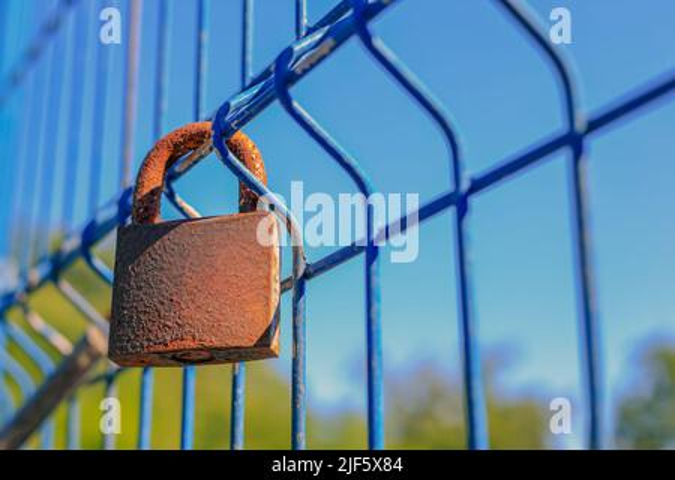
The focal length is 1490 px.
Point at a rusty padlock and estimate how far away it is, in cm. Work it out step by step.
Position in the image: (195, 272)
Opposite edges: (189, 362), (204, 122)
Size in pixels = sqrt((204 - 189)^2 + (362 - 122)^2) = 240 px
Physical size ≈ 6.9 cm
Distance = focal length * physical size / size in pixels = 1490 * 6.9 / 240 = 42.8 cm
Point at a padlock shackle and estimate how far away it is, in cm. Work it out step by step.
Position in the image: (179, 150)
Opposite edges: (137, 183), (257, 149)
Size in pixels = sqrt((257 - 137)^2 + (183 - 149)^2) = 125 px
Physical size ≈ 4.0 cm
Distance = focal length * physical size / size in pixels = 1490 * 4.0 / 125 = 47.7 cm
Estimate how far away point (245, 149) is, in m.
0.463
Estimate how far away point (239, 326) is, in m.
0.419
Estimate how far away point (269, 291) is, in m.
0.422
